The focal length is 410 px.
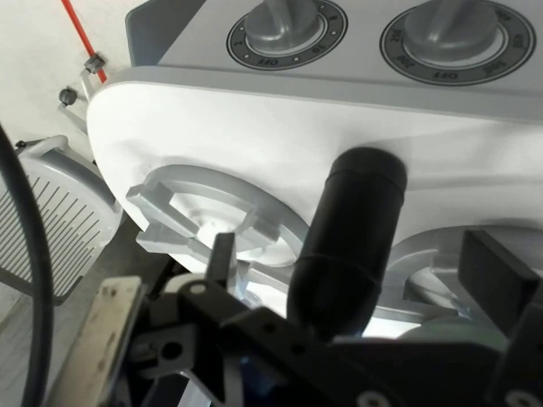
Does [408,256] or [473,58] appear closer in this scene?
[473,58]

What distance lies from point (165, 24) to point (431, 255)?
0.25 metres

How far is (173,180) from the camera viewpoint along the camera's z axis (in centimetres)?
23.0

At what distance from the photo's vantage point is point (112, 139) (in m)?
0.24

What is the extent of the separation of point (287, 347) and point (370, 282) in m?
0.06

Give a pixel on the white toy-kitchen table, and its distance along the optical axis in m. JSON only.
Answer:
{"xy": [231, 127], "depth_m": 0.188}

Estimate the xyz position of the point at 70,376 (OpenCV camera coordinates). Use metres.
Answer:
(-0.040, 0.035, 0.083)

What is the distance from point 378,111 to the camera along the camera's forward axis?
149 mm

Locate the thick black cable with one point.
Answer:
(44, 294)

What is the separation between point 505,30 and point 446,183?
0.07 meters

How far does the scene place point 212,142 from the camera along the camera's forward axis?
204mm

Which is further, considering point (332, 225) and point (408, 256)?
point (408, 256)

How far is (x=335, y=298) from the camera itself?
0.14m

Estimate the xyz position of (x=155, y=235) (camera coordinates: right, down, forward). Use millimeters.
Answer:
(-82, 22, 292)

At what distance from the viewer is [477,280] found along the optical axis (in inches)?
5.85

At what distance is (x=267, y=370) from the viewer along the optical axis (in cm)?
8.3

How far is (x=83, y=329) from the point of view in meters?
0.10

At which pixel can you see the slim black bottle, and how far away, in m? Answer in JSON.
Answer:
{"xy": [353, 232], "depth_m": 0.146}

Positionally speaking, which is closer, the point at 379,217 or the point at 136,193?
the point at 379,217

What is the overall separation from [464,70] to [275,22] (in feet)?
0.27
